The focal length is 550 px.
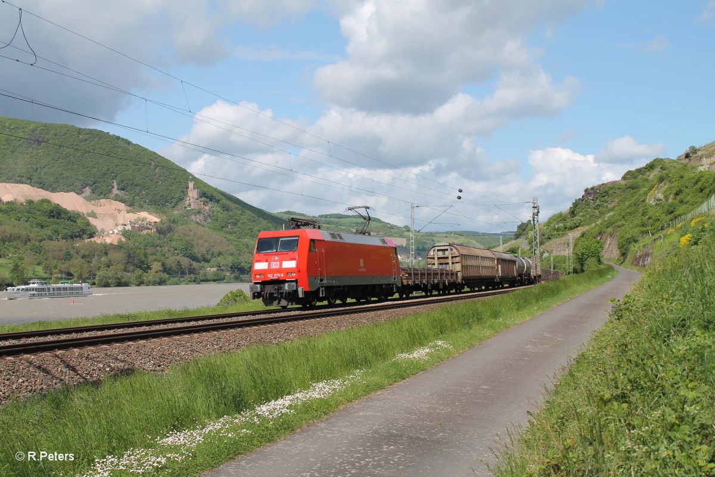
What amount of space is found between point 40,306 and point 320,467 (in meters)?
60.4

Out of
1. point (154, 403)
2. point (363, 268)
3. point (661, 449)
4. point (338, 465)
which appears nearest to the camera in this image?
point (661, 449)

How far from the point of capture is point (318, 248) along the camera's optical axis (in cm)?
2644

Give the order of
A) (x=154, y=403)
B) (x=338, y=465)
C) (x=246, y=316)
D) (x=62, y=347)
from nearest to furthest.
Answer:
(x=338, y=465), (x=154, y=403), (x=62, y=347), (x=246, y=316)

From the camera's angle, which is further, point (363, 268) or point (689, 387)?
point (363, 268)

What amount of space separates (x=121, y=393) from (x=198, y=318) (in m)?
13.8

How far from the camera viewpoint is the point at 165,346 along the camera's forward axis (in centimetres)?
1395

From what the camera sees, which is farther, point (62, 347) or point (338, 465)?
point (62, 347)

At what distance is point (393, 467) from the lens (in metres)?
5.53

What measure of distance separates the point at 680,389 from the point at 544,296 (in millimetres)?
26040

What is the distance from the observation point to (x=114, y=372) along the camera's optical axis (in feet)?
37.7

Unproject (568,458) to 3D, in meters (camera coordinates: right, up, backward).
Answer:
(1.73, -1.80, -4.49)

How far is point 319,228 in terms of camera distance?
2817 centimetres

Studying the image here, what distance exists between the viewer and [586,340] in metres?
13.8

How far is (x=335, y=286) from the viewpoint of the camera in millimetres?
28875

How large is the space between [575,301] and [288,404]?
24481 mm

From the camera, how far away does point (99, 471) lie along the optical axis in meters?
5.44

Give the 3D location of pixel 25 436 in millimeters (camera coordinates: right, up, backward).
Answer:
(-3988, -2379, -6586)

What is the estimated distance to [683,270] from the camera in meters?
10.0

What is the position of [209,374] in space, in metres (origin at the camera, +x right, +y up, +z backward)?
(-2.47, -2.27, -9.13)

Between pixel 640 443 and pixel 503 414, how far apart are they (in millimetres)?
3082

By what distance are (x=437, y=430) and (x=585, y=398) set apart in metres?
1.80
